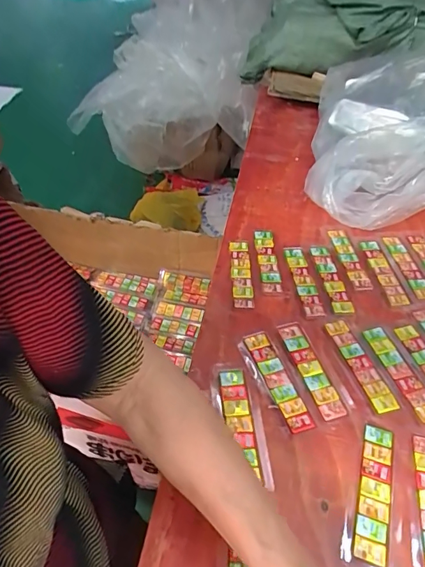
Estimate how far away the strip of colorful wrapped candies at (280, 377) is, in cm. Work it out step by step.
Edge pixels: (250, 334), (307, 430)
True span ≈ 11.8 cm
Apparent span = √((307 − 250)² + (430 − 334)²) = 112 px
Focal length ≈ 430 px
Depth = focal length × true span / apparent span = 430 × 11.8 / 112 = 45.3 cm
